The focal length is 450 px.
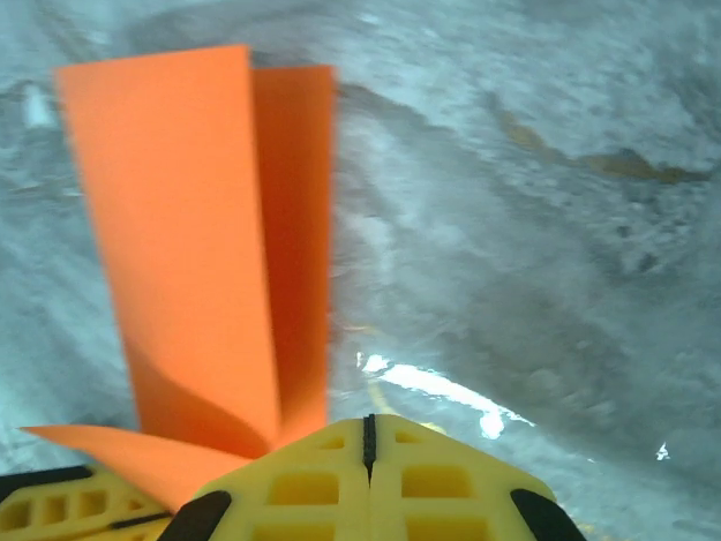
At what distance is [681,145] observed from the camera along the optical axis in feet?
0.241

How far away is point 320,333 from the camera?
126 millimetres

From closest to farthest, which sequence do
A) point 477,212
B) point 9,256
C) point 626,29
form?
point 626,29 < point 477,212 < point 9,256

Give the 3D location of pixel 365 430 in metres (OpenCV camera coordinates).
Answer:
(0.001, 0.030, 0.083)

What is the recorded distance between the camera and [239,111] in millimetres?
97

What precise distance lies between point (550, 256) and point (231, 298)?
78 millimetres

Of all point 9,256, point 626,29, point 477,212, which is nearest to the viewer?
point 626,29

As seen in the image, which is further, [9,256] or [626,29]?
[9,256]

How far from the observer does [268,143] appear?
0.396 feet

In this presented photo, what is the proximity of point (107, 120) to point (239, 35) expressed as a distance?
4.3cm

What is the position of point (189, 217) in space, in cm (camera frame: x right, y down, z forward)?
(-4.4, -1.4, 11.7)

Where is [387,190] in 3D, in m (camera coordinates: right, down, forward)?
(0.006, -0.019, 0.105)

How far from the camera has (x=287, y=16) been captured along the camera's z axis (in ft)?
0.361

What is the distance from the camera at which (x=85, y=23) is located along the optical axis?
0.510 feet

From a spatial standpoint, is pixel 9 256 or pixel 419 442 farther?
pixel 9 256

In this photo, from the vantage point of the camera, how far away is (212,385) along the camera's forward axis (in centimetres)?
13.5

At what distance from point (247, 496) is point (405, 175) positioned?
0.233 ft

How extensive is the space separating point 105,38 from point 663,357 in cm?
18.4

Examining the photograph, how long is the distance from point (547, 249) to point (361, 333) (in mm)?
52

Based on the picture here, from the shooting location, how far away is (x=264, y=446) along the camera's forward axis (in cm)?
12.9

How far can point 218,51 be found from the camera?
0.095 meters

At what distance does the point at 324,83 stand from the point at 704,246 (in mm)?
85

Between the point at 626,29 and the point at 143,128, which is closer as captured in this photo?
the point at 626,29
